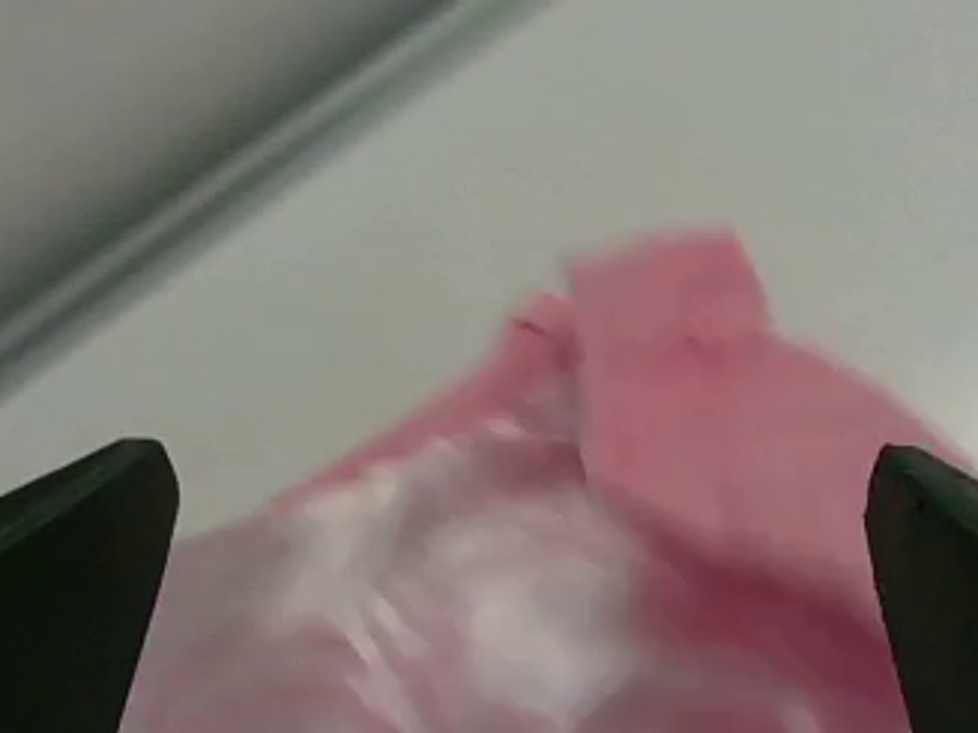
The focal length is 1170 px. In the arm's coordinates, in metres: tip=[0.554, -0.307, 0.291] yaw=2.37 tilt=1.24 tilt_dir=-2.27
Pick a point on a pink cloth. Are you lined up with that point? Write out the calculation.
Pink cloth: pixel (581, 716)
Where the gripper would land, going straight down: (709, 648)
Offset right in the picture ≈ -0.042 m
Offset up in the picture ≈ -0.021 m
Picture right, in the arm's axes = (cos(yaw), sin(yaw)) = (cos(2.37), sin(2.37)) = (-0.717, 0.697)
Picture up, in the arm's axes = (-sin(yaw), cos(yaw)) = (-0.697, -0.717)
Move = offset right × picture right + offset up × picture up = -0.042 × (-0.717, 0.697) + (-0.021) × (-0.697, -0.717) = (0.045, -0.014) m
New position = tip + move = (0.554, -0.307) + (0.045, -0.014) = (0.599, -0.321) m
Distance to move = √(0.045² + (-0.014)²) = 0.047 m
Lined up (within 0.02 m)? 0.047 ≥ 0.02, so no
